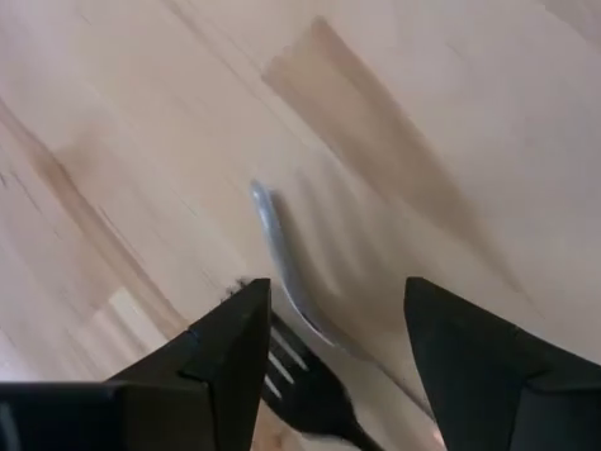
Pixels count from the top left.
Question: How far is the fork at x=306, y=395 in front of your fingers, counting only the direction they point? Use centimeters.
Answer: 1.8 cm.

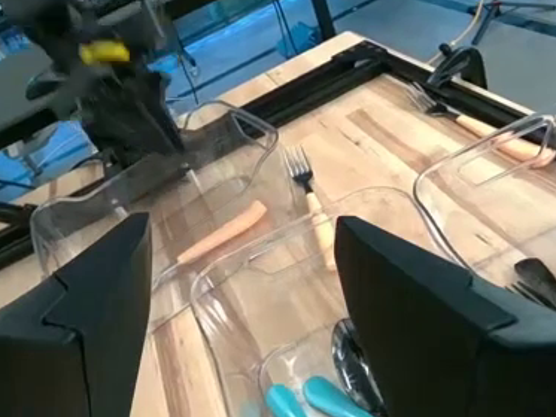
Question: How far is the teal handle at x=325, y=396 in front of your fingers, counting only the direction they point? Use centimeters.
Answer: 16.6 cm.

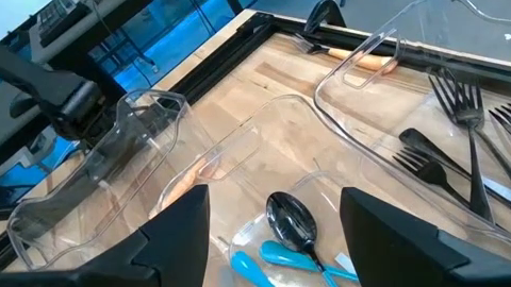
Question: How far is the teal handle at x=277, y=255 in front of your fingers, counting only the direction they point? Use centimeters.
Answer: 17.9 cm.

